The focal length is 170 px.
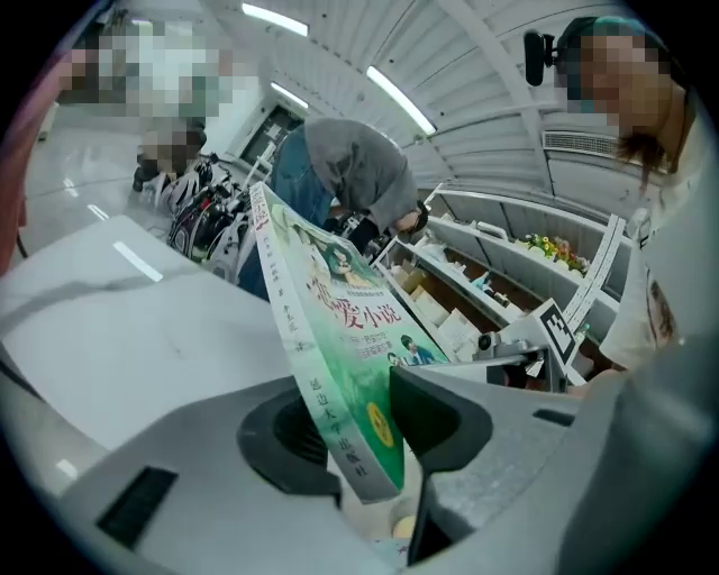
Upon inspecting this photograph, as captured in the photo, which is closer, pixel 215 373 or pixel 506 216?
pixel 215 373

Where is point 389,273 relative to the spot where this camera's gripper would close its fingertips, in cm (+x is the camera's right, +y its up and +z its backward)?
(34.5, 18.7, -186.8)

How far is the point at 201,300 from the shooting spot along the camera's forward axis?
1.139ft

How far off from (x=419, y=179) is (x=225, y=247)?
15.090ft

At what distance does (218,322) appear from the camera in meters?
0.345

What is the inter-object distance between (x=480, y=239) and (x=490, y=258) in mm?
304

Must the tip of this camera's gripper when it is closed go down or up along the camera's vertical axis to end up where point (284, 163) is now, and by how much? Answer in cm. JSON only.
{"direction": "up", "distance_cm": 45.7}

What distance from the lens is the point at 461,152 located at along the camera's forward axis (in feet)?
6.902

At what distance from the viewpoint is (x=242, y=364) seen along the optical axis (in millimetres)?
315

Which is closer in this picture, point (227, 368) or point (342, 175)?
point (227, 368)

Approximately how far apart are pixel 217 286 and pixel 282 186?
15.09 inches

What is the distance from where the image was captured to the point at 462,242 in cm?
162.4

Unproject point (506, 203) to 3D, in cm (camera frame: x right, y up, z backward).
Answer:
(131.8, 72.9, -115.6)

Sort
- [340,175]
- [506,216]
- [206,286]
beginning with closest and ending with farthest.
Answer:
[206,286] → [340,175] → [506,216]

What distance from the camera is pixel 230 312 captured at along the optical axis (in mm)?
395

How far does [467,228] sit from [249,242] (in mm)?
1694

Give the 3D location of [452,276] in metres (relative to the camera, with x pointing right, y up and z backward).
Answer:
(0.736, 0.063, -1.247)

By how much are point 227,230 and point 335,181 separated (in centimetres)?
71.3

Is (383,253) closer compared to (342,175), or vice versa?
(342,175)

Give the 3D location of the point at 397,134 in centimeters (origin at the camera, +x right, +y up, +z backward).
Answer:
(78.4, 313.4, -279.4)

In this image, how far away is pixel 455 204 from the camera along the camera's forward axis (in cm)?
190.0

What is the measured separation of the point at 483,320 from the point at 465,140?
8.389 feet

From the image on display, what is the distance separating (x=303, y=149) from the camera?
45.9 cm

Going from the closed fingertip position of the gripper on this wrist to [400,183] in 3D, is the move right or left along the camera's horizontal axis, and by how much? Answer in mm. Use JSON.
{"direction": "right", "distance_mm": 165}

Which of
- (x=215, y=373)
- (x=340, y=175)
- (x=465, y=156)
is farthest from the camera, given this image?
(x=465, y=156)

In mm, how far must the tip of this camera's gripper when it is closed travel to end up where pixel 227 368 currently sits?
356

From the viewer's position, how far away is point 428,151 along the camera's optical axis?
2636 millimetres
